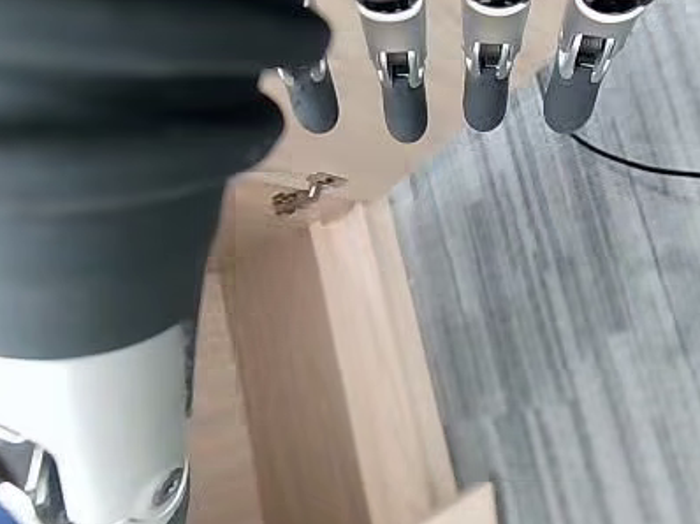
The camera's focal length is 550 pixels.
Q1. Not the pixel distance, the real one: how far is point (192, 222) from point (306, 340)?
A) 785 millimetres
B) 423 millimetres
A1. A

Q2. Who's farther from the camera here, point (525, 516) or point (192, 222)?
A) point (192, 222)
B) point (525, 516)
A2. B

Q3. Estimate the true distance between point (125, 480) and point (444, 187).
A) 1713 millimetres
B) 1125 millimetres
C) 738 millimetres
D) 2609 millimetres
A3. C

Q4. Compared with point (125, 480), is point (444, 187) farther from the camera?
A) No
B) Yes
A4. B

Q5. Depth estimate for point (417, 308), please.
A) 389 millimetres
B) 1674 millimetres
C) 807 millimetres
D) 188 millimetres
A5. C

